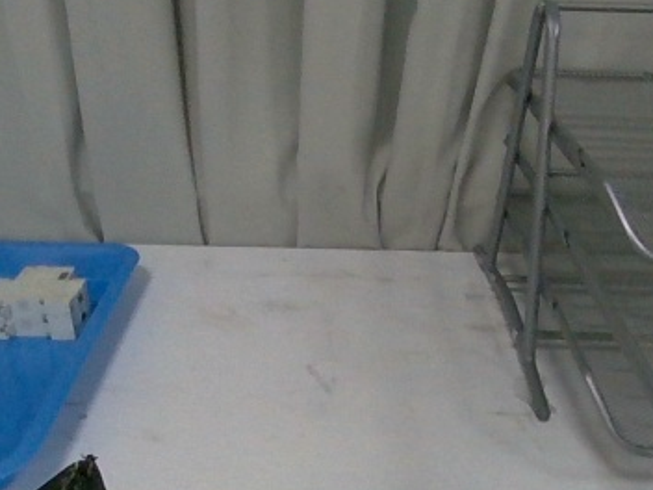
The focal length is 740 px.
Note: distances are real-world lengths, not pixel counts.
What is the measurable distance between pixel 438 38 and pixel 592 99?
15.6 centimetres

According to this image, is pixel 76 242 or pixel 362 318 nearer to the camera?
pixel 362 318

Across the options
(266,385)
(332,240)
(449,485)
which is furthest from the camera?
(332,240)

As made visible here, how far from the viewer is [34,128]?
695mm

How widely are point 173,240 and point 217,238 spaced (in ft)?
0.150

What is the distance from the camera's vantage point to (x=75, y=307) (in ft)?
1.963

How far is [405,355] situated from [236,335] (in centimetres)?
14.2

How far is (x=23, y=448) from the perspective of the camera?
0.446 m

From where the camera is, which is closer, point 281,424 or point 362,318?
point 281,424

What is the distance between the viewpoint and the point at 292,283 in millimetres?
705

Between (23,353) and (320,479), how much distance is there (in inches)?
10.82

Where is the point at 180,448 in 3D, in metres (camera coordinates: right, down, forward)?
(-0.099, 0.137, 0.491)

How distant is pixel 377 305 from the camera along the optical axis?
2.205 ft

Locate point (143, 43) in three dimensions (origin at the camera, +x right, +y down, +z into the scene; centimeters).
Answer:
(-15.7, -17.2, 65.4)

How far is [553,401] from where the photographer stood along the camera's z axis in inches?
21.32

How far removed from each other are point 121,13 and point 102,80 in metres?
0.062

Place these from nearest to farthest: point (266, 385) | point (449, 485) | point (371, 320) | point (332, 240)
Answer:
point (449, 485) < point (266, 385) < point (371, 320) < point (332, 240)

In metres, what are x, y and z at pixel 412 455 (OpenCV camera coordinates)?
(0.058, 0.141, 0.487)

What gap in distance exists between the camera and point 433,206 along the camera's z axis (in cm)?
73.0

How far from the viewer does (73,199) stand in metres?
0.728

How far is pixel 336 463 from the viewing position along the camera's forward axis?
48.1cm

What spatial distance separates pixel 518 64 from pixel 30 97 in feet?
1.431

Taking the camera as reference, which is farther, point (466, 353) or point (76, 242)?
point (76, 242)
